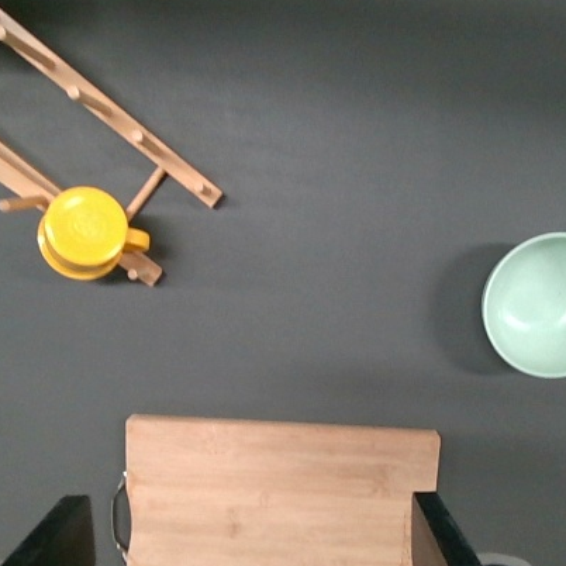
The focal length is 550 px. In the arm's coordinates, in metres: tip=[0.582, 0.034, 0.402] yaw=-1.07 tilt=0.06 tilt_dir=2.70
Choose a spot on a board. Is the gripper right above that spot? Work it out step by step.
Board: pixel (271, 527)
Spot straight below the gripper: (296, 335)
Gap right in the picture ≈ -0.032 m
Gap up in the picture ≈ -0.206 m
Picture right, in the arm's axes = (cos(yaw), sin(yaw)) = (cos(-1.07), sin(-1.07)) = (0.480, -0.877)
Picture up, in the arm's axes = (-sin(yaw), cos(yaw)) = (0.877, 0.480)
Move = gap right × picture right + gap up × picture up = -0.032 × (0.480, -0.877) + (-0.206) × (0.877, 0.480) = (-0.196, -0.071) m
Target = tip + move = (0.582, 0.034) + (-0.196, -0.071) = (0.386, -0.037) m
Distance to move = √((-0.196)² + (-0.071)²) = 0.208 m
Lined up (within 0.02 m)? 0.208 ≥ 0.02, so no
